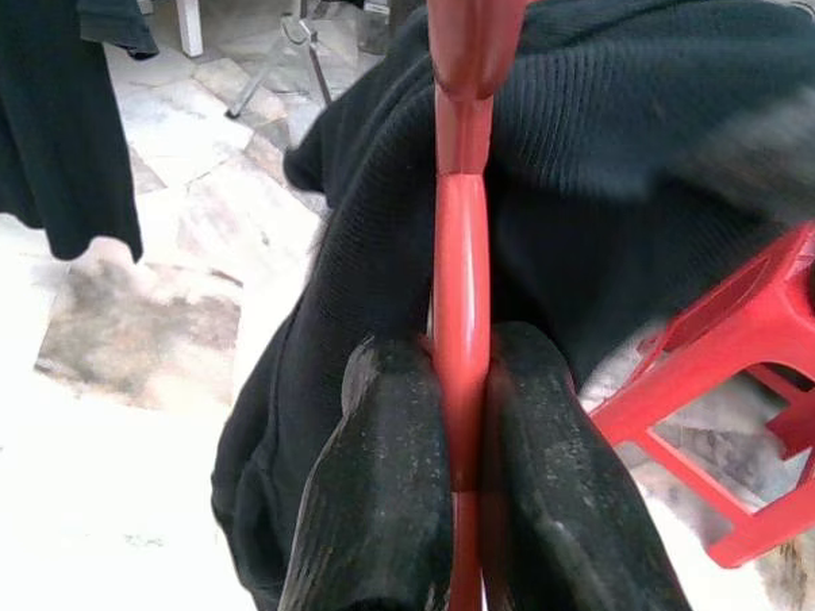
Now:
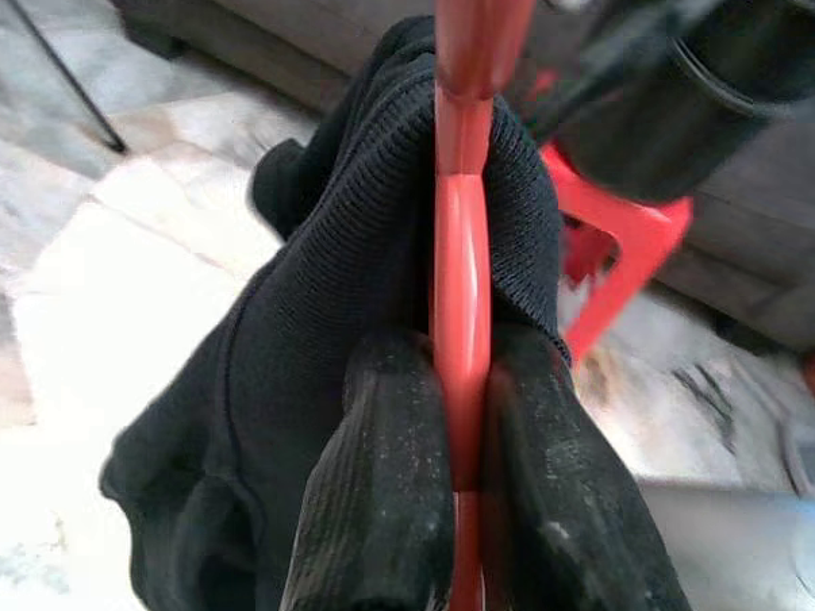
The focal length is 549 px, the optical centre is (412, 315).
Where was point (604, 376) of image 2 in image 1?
[806, 574]
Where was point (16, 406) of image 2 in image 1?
[221, 406]
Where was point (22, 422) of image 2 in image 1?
[218, 420]
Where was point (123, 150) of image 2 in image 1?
hidden
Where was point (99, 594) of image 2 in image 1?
[227, 600]
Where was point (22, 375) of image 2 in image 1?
[230, 379]
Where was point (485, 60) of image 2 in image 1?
on the gripper
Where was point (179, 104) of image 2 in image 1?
hidden
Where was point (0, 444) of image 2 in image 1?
[197, 432]
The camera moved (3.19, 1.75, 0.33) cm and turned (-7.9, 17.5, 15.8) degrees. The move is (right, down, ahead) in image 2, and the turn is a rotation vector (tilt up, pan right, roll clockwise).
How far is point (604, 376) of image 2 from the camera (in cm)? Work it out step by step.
Match in image 1: (806, 574)
Lens distortion: small
Corrected for the turn = (806, 574) rotated by (7.9, -17.5, -15.8) degrees = (618, 383)
Shift in x = 618 − 604 = 14 px
Pixels from centre = 618 − 412 = 206 px
Depth = (focal length × move right − pixels from centre × move ahead) ÷ shift = (549 × 3.19 − 206 × 0.33) ÷ 14 = (1751.31 − 67.98) ÷ 14 = 1683.33 ÷ 14 = 120.2 cm
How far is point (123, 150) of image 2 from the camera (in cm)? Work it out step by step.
Match in image 1: hidden, so can't triangulate
Estimated depth ≈ 105.4 cm
